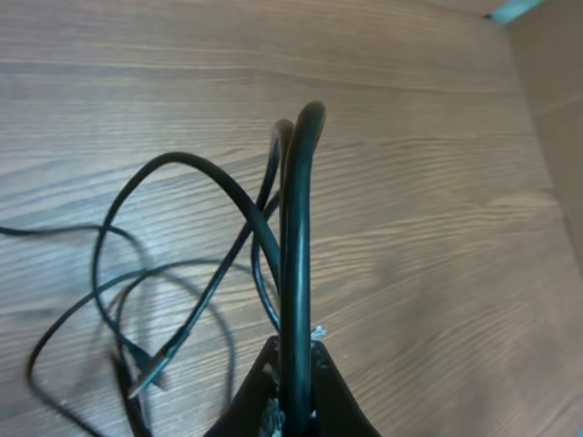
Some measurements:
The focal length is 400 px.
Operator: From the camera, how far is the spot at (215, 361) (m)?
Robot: 0.385 metres
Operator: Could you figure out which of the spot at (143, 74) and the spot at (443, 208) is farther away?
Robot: the spot at (443, 208)
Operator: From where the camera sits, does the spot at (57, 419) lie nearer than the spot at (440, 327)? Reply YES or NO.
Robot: YES
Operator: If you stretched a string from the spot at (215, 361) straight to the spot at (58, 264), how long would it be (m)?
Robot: 0.166 metres
